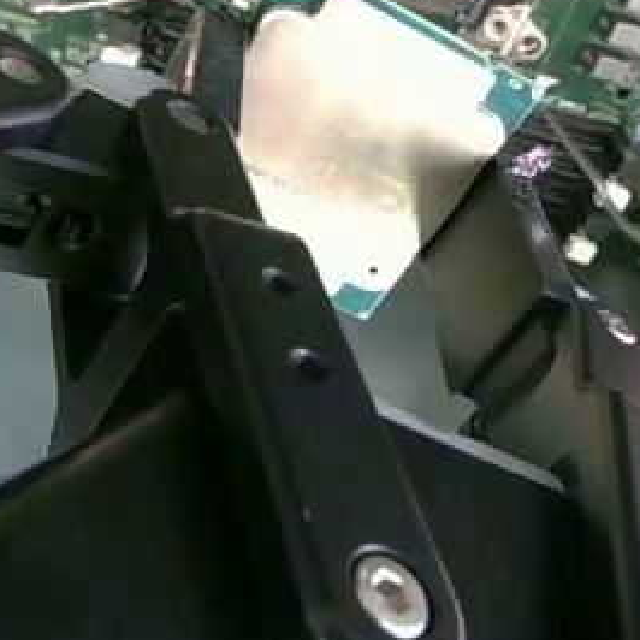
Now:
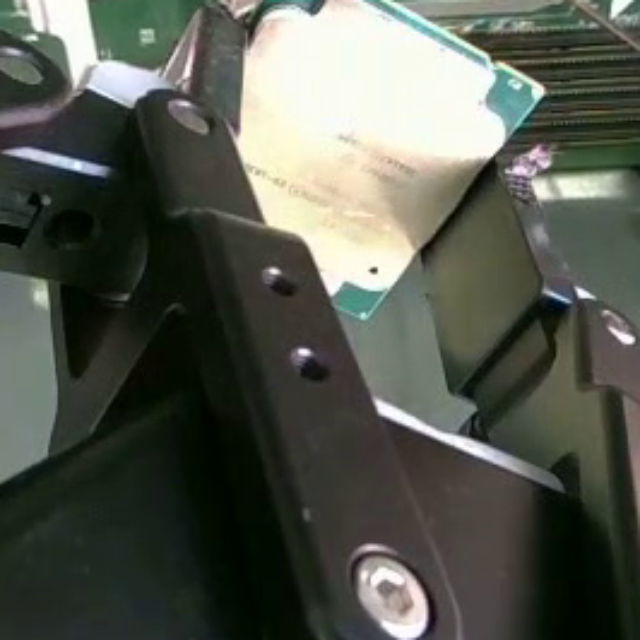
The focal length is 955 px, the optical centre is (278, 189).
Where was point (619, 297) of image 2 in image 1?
hidden
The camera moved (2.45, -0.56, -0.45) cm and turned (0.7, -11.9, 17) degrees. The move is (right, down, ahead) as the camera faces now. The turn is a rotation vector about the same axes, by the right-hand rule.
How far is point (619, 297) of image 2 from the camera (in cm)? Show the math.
Match in image 1: hidden, so can't triangulate
Estimated depth: about 24.8 cm
